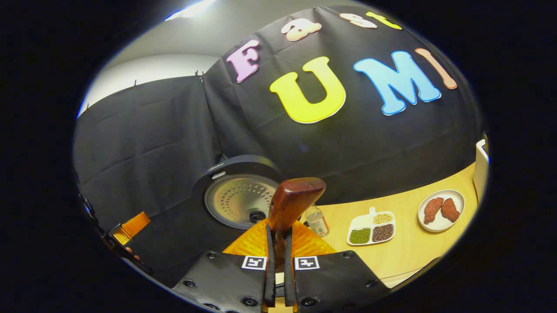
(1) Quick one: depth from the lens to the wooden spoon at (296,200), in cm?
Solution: 8.2 centimetres.
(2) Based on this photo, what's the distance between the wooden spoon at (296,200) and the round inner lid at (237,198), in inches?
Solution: 8.8 inches.
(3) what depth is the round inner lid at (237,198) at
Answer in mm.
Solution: 272 millimetres.
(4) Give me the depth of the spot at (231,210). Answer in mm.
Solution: 283 millimetres.
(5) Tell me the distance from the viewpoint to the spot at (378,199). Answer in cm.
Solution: 47.4 centimetres.
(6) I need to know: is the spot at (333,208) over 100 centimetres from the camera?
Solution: No.
